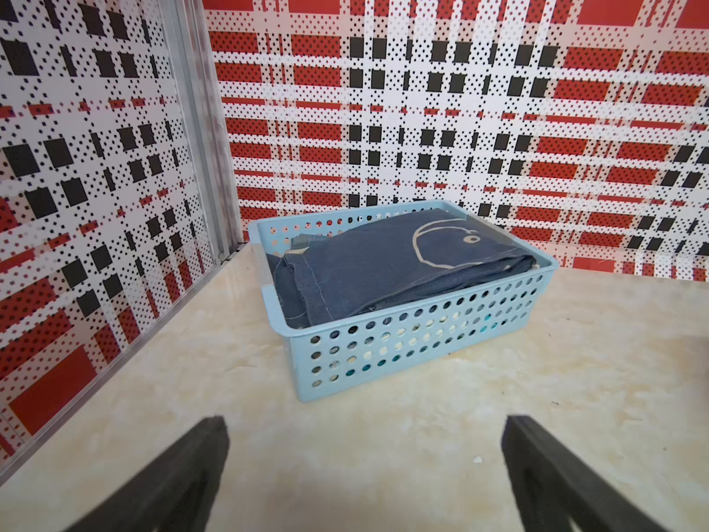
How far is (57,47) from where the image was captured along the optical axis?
263 millimetres

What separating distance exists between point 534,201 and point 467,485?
41.1 cm

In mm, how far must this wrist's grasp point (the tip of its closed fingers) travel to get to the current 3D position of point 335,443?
155

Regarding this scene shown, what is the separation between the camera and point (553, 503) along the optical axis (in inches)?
2.88

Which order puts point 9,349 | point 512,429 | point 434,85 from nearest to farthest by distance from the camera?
1. point 512,429
2. point 9,349
3. point 434,85

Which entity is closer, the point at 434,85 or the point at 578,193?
the point at 434,85

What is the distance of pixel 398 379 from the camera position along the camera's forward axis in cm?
27.8

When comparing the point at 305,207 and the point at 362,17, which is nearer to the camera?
the point at 362,17

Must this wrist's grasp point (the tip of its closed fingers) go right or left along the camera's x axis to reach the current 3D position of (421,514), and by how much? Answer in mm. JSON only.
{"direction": "right", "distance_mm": 41}

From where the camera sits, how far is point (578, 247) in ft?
1.621

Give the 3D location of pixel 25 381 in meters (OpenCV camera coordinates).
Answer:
(-0.282, 0.092, 0.265)

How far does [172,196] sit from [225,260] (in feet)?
0.395

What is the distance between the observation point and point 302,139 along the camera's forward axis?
18.17 inches

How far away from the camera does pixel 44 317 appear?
0.900 ft

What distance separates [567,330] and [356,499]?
29.6 centimetres

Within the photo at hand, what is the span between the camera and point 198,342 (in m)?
0.312

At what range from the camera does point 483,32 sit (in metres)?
0.369

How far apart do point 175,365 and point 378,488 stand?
0.210 meters

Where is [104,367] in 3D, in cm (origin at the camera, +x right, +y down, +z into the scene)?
(-27.5, 10.4, 33.7)

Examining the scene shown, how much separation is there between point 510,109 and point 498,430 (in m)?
0.383

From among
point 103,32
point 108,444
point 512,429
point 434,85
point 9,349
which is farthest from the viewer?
point 434,85

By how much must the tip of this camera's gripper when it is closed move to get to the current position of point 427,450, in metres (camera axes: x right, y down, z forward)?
(0.053, 0.082, 0.130)

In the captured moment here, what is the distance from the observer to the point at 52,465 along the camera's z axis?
0.701ft

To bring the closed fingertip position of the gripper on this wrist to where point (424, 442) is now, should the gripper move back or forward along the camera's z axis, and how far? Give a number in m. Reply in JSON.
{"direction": "forward", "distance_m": 0.135}

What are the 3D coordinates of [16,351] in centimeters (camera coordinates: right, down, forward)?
(-28.0, 6.6, 25.6)

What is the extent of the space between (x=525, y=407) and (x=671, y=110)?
1.423ft

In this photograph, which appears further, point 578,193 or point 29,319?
point 578,193
